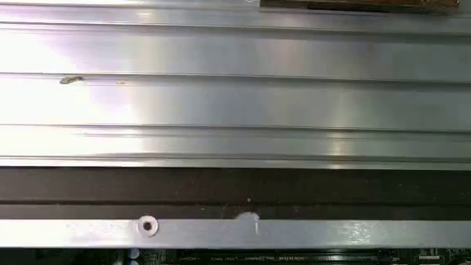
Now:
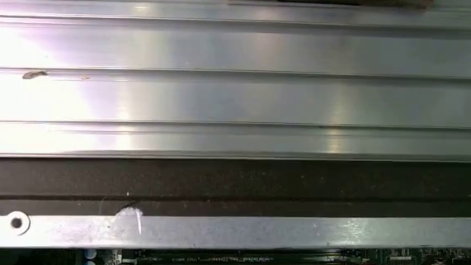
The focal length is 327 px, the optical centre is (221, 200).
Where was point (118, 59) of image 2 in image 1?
[152, 65]
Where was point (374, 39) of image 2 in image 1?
[400, 45]
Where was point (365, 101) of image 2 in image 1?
[390, 106]
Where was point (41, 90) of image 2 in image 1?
[78, 95]
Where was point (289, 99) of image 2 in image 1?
[317, 103]
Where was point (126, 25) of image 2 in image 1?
[160, 31]
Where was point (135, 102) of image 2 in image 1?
[169, 107]
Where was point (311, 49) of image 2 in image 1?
[339, 55]
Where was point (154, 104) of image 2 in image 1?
[183, 108]
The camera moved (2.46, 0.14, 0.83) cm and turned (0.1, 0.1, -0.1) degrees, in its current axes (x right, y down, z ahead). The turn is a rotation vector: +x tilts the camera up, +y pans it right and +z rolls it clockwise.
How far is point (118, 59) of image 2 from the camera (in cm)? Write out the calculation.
Same point in image 1: (152, 65)
Lens distortion: small
With the camera's turn undone = (152, 65) rotated by (-0.1, -0.1, 0.1) degrees = (152, 65)
Disparity in x = 152 - 118 = 34 px
Pixels from centre = 152 - 221 = -69 px
Depth = (focal length * move right - pixels from centre * move ahead) / disparity = (327 * 2.46 - (-69) * 0.83) / 34 = (804.42 - (-57.27)) / 34 = 861.69 / 34 = 25.3 cm
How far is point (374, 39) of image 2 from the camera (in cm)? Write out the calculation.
Same point in image 1: (400, 45)
Lens distortion: small
With the camera's turn undone = (400, 45) rotated by (-0.1, -0.1, 0.1) degrees = (399, 46)
Disparity in x = 399 - 374 = 25 px
Pixels from centre = 399 - 221 = 178 px
Depth = (focal length * move right - pixels from centre * move ahead) / disparity = (327 * 2.46 - 178 * 0.83) / 25 = (804.42 - 147.74) / 25 = 656.68 / 25 = 26.3 cm
